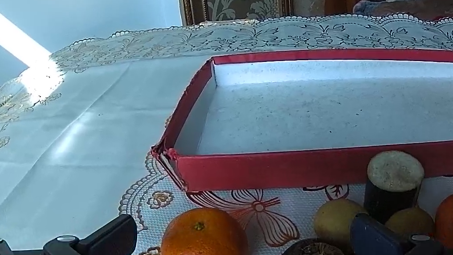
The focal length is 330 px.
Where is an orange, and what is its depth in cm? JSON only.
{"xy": [204, 244], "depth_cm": 14.5}
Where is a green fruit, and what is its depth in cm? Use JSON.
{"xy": [332, 217], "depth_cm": 16.6}
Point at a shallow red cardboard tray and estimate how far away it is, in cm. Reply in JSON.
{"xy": [315, 165], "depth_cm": 19.8}
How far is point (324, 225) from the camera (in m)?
0.166
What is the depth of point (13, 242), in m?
0.183
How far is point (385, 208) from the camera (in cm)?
16.9
